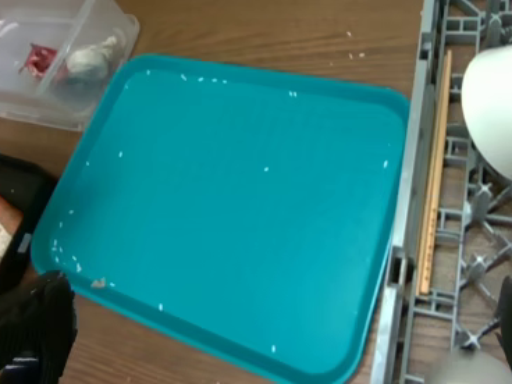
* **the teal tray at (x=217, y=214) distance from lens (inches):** 19.4
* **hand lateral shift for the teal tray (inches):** left 3.1
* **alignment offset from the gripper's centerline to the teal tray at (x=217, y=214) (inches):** left 3.1, then down 8.5
